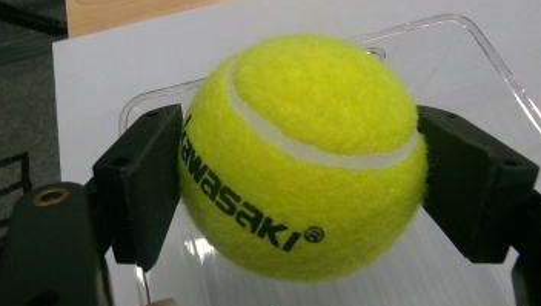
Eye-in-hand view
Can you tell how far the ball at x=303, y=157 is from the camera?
7.7 cm
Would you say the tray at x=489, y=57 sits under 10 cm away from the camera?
Nope
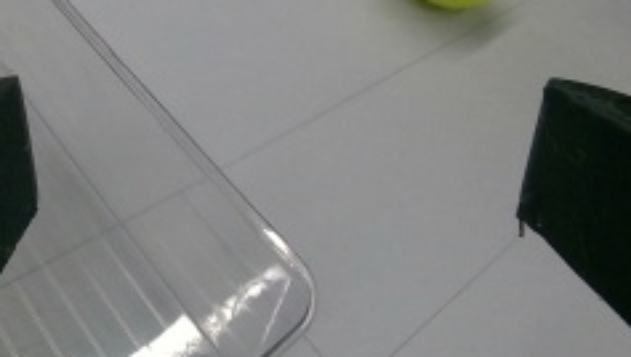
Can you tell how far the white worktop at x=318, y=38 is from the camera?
28.9 cm
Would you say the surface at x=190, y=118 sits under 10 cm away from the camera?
Nope
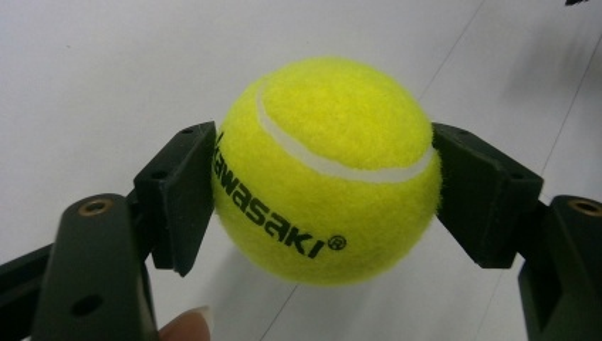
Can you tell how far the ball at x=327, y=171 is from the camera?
7.8 cm
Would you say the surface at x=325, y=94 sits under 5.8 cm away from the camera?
Nope
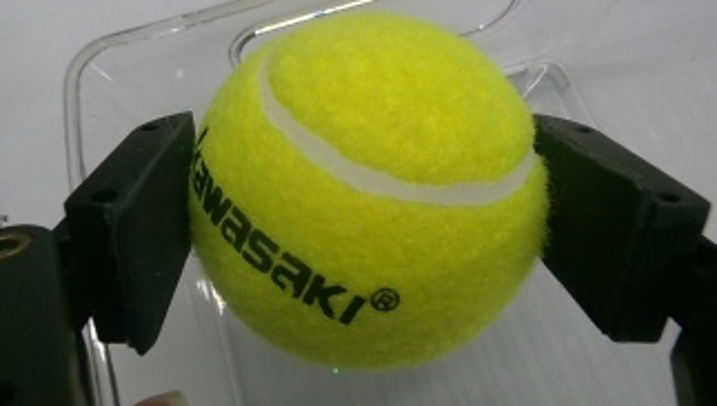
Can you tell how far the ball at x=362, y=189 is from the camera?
7.8 cm
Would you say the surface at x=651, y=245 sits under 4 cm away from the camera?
Nope
